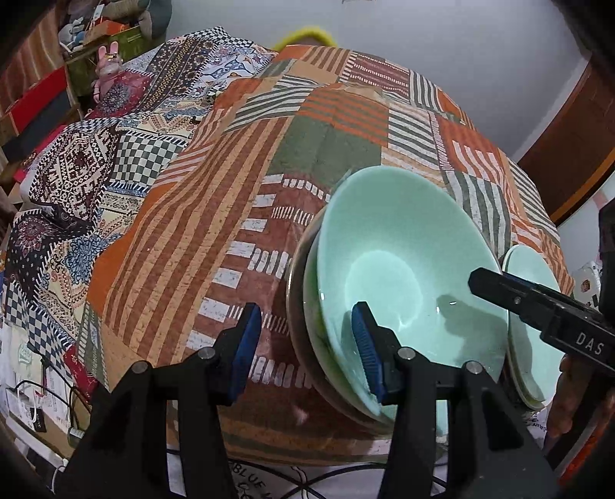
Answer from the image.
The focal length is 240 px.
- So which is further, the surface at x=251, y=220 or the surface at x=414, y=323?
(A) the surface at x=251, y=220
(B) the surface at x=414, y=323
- A
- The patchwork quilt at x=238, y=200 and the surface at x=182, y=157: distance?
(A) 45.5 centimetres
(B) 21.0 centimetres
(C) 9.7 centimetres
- B
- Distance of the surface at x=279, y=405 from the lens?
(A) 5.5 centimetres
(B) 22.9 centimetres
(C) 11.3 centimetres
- C
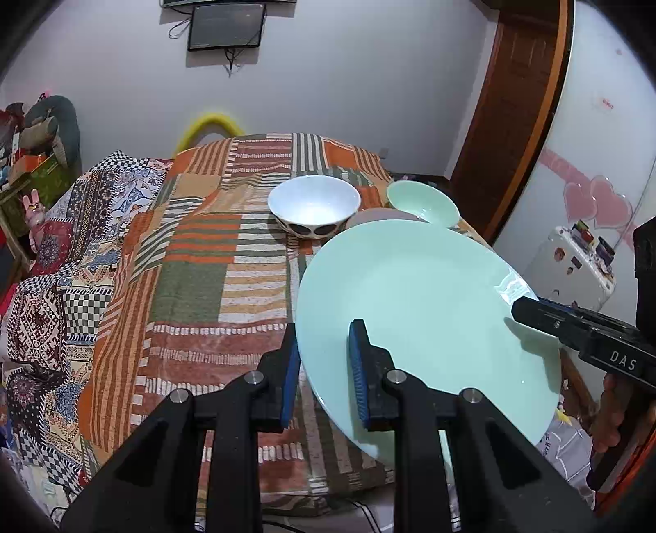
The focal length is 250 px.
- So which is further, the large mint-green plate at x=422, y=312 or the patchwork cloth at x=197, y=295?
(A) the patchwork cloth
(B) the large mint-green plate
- A
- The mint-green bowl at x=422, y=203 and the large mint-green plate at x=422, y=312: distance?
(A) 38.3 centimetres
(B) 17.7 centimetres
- A
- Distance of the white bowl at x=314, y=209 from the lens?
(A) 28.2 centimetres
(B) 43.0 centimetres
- B
